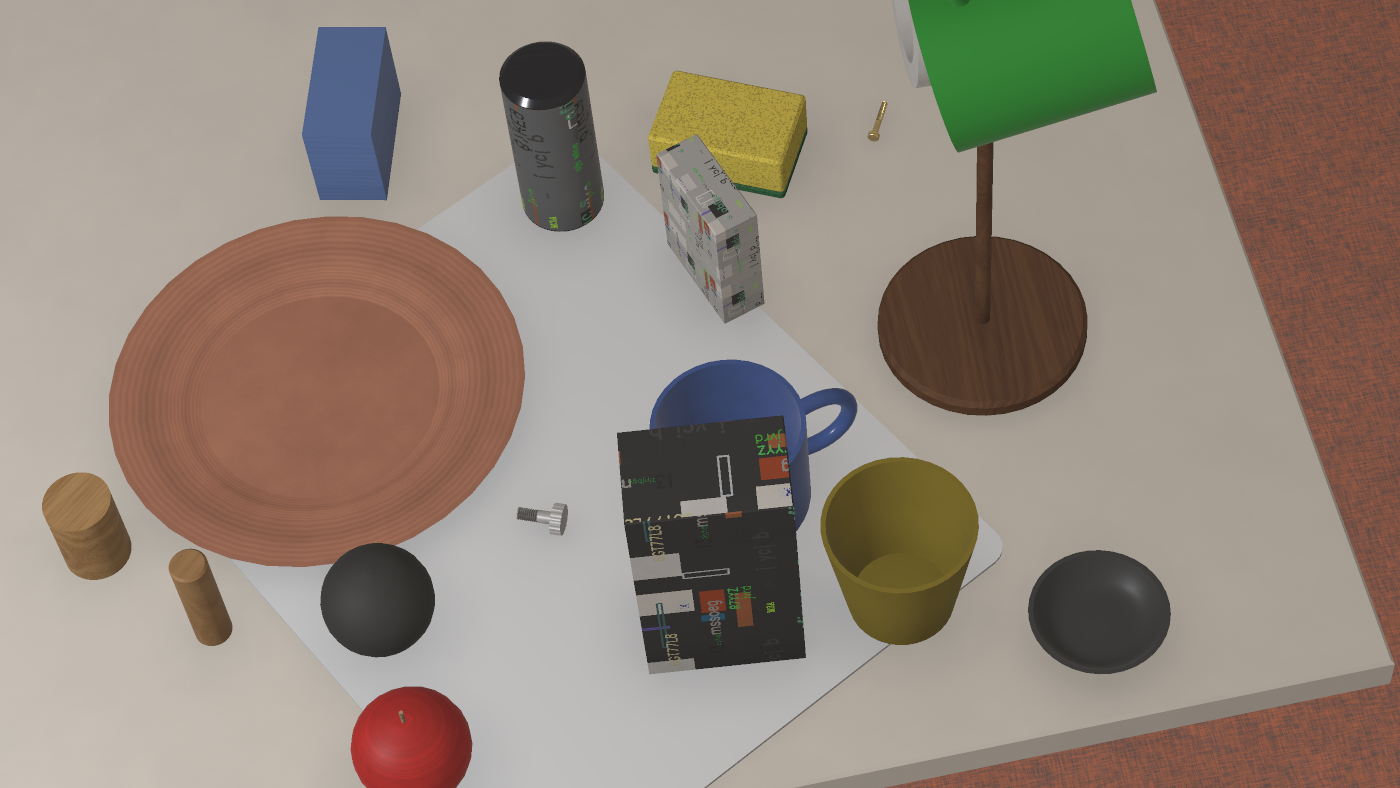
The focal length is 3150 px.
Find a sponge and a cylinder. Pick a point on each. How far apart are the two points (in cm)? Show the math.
Sponge: at (734, 128), depth ≈ 200.8 cm
Cylinder: at (87, 526), depth ≈ 185.3 cm
Gap in the image plane ≈ 45.6 cm
Depth gap = 200.8 - 185.3 = 15.5 cm
Total distance = √(gap in the image plane² + depth gap²) = √(45.6² + 15.5²) = 48.2 cm
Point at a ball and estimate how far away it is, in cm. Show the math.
Position in the image: (377, 600)
Edges: (337, 560), (417, 640)
Span in pixels = √((417 - 337)² + (640 - 560)²) = 113 px
Real span ≈ 6.5 cm
Distance from the camera = focal length × real span / span in pixels = 3150 × 6.5 / 113 = 181.2 cm
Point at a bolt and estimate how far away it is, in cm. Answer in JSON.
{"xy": [874, 132], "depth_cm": 203.7}
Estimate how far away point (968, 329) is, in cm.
194.1
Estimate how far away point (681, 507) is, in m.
1.70
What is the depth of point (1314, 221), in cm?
296.4
